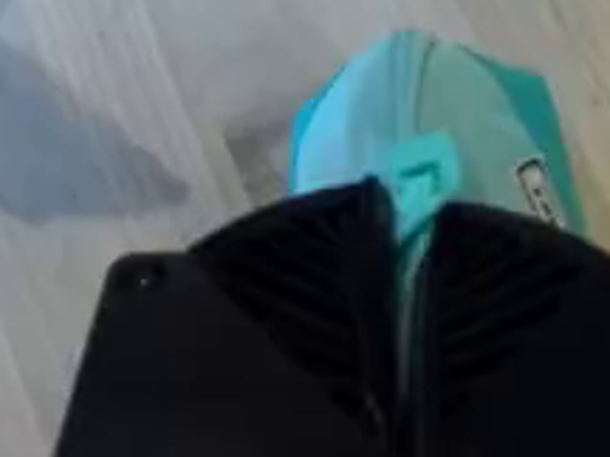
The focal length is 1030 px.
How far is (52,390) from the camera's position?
1.146 feet

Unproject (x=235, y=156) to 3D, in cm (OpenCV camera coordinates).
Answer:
(-2.3, -2.4, 34.6)

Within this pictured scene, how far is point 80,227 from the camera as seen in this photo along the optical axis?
1.156 feet

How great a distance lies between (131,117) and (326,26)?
0.07 m

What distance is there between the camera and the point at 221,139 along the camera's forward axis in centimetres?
34.7

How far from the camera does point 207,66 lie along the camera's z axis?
350mm

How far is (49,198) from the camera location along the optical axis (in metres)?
0.35

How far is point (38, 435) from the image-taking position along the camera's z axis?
1.145ft

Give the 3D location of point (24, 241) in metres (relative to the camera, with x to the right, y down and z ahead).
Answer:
(-0.093, 0.003, 0.355)

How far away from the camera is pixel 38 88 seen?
14.14 inches

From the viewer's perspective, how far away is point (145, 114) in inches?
13.87

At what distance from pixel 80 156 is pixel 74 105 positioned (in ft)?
0.06

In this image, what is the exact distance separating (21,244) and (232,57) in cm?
9.4

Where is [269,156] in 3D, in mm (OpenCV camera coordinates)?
(-11, -24, 344)

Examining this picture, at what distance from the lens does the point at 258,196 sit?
343 mm
